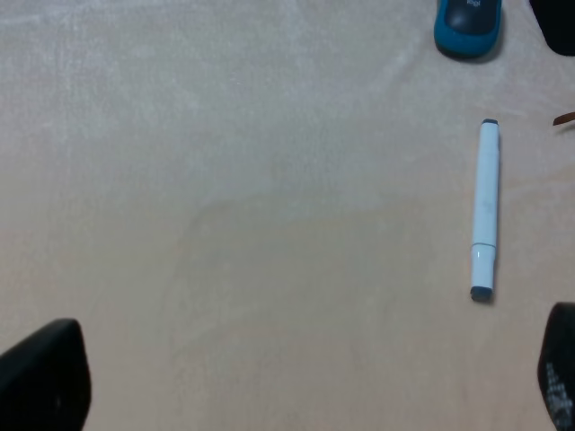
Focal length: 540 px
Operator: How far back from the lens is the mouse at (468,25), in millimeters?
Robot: About 468 millimeters.
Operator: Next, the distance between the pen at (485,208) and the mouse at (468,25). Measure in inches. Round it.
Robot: It comes to 7 inches.
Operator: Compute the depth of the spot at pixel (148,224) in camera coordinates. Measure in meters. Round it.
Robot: Looks like 0.40 meters.
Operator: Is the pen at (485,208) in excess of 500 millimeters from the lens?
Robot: Nope.
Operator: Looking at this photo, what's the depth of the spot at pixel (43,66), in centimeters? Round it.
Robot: The camera is 48 centimeters from the spot at pixel (43,66).
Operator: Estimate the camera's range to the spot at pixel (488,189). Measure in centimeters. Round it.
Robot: That's 41 centimeters.
